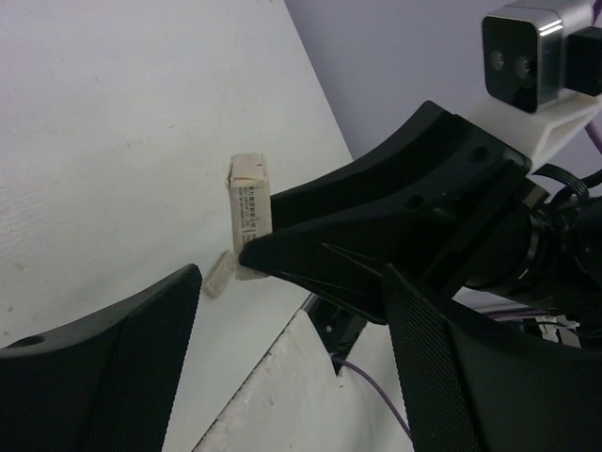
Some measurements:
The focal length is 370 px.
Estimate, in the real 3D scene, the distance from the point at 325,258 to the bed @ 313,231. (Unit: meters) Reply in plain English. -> No bed in view, so I can't say.
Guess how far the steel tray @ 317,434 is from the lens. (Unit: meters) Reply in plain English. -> I can't spot any steel tray.
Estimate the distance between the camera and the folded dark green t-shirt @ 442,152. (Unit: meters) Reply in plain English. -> I don't see the folded dark green t-shirt anywhere in the frame.
